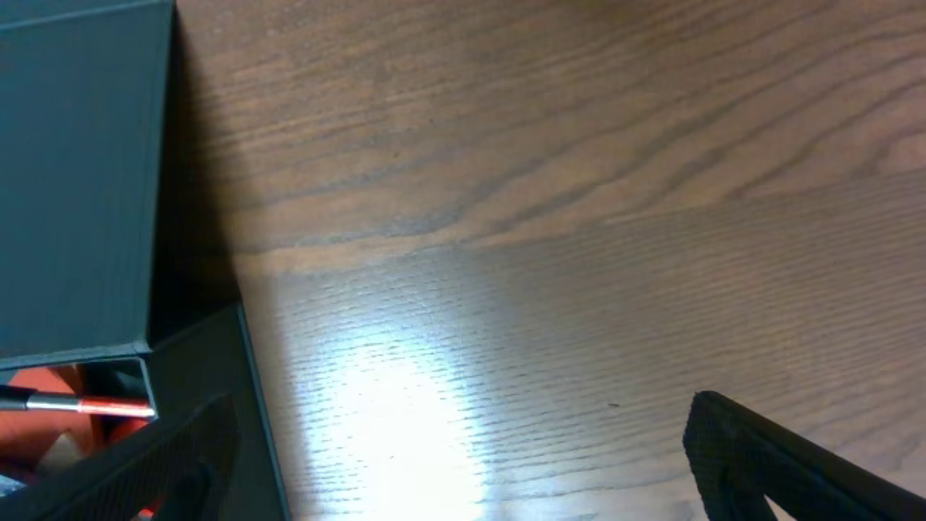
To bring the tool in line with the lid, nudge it left.
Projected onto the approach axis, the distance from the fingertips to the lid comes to 19.5 centimetres.
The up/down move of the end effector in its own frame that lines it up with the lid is 7.1 centimetres up.
